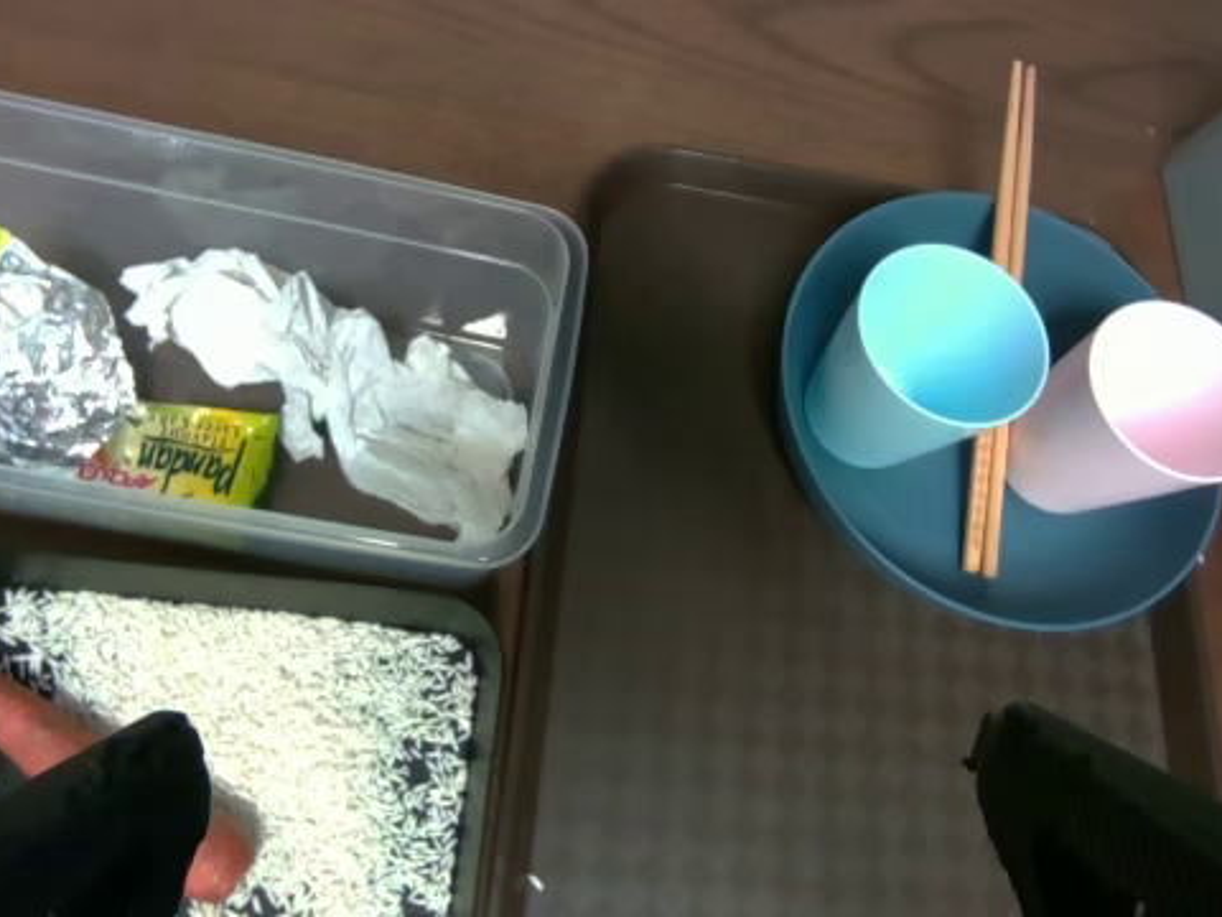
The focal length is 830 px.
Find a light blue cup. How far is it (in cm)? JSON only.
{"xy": [933, 365], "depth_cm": 36.0}
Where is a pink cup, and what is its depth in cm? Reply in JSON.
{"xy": [1149, 424], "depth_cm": 35.9}
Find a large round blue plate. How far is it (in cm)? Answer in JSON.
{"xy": [1093, 564], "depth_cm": 36.1}
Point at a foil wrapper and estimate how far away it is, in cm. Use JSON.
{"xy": [47, 373], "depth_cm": 32.7}
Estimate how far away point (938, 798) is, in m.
0.34
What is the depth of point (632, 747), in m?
0.33
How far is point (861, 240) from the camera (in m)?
0.37
